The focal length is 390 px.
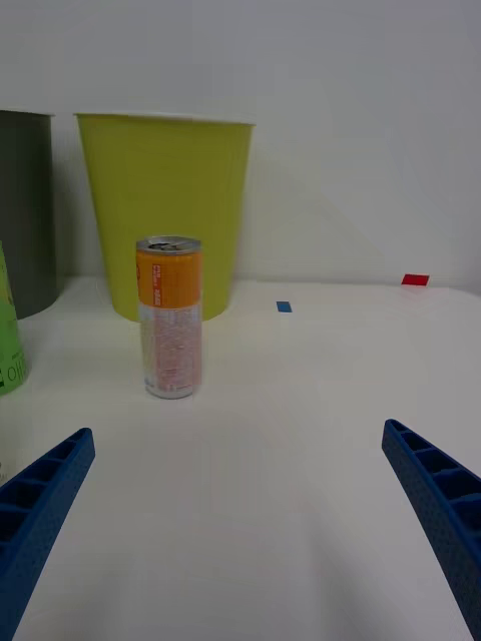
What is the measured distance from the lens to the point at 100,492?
0.25m

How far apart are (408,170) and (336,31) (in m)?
0.21

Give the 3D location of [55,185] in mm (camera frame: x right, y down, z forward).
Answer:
(-262, -194, 558)

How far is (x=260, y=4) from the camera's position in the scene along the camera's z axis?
476mm

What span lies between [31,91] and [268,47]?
1.021 feet

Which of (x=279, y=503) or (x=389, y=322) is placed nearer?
(x=279, y=503)

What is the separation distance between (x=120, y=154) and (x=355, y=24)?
0.35 meters

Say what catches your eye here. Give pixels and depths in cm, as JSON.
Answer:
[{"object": "gray bin", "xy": [25, 221], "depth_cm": 44.1}]

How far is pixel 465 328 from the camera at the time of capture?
519mm

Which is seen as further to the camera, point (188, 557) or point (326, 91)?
point (326, 91)

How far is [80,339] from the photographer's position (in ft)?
1.44

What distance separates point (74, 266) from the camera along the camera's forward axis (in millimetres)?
616

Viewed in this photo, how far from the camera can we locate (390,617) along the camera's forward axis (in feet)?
0.64

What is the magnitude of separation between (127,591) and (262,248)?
0.50 meters

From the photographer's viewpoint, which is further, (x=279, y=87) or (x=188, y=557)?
(x=279, y=87)

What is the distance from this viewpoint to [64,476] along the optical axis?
0.12m

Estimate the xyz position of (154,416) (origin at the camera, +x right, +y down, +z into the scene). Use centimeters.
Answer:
(-7.0, 7.9, 32.7)

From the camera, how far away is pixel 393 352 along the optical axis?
0.45m
